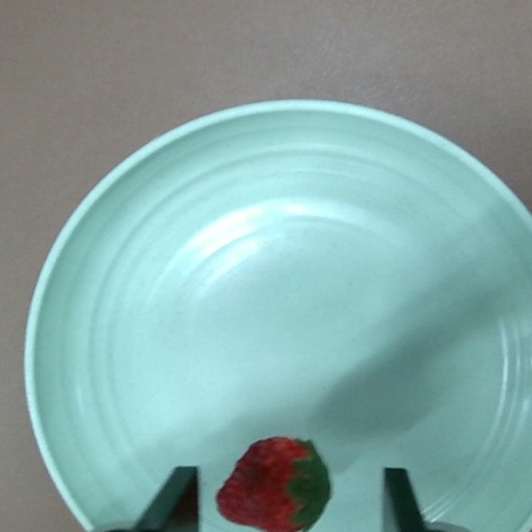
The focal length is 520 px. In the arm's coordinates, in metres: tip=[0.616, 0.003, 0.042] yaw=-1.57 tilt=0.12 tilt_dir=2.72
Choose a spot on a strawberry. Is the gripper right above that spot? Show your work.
Strawberry: pixel (274, 492)
Where the gripper would land: (289, 493)
Gap right in the picture ≈ -0.003 m
Gap up in the picture ≈ 0.006 m
Picture right, in the arm's axes = (cos(yaw), sin(yaw)) = (cos(-1.57), sin(-1.57)) = (0.001, -1.000)
Picture up, in the arm's axes = (-sin(yaw), cos(yaw)) = (1.000, 0.001)
Move = gap right × picture right + gap up × picture up = -0.003 × (0.001, -1.000) + 0.006 × (1.000, 0.001) = (0.006, 0.003) m
Goal = tip + move = (0.616, 0.003) + (0.006, 0.003) = (0.622, 0.006) m
Distance to move = √(0.006² + 0.003²) = 0.007 m
Lined up (within 0.02 m)? 0.007 < 0.02, so yes
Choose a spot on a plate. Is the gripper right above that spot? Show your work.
Plate: pixel (301, 268)
Where the gripper would land: (289, 493)
Gap right in the picture ≈ 0.002 m
Gap up in the picture ≈ 0.066 m
Picture right, in the arm's axes = (cos(yaw), sin(yaw)) = (cos(-1.57), sin(-1.57)) = (0.001, -1.000)
Picture up, in the arm's axes = (-sin(yaw), cos(yaw)) = (1.000, 0.001)
Move = gap right × picture right + gap up × picture up = 0.002 × (0.001, -1.000) + 0.066 × (1.000, 0.001) = (0.066, -0.002) m
Goal = tip + move = (0.616, 0.003) + (0.066, -0.002) = (0.682, 0.001) m
Distance to move = √(0.066² + (-0.002)²) = 0.066 m
Lined up (within 0.02 m)? 0.066 ≥ 0.02, so no
